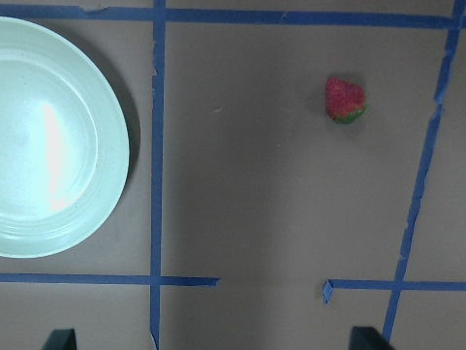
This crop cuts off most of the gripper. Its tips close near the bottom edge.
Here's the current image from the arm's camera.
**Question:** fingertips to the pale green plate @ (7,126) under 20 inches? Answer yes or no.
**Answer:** yes

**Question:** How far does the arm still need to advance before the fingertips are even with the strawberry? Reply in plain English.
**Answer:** 9.1 inches ahead.

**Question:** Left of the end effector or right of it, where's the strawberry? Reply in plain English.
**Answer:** right

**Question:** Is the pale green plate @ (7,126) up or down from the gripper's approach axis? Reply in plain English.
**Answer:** The gripper should go up.

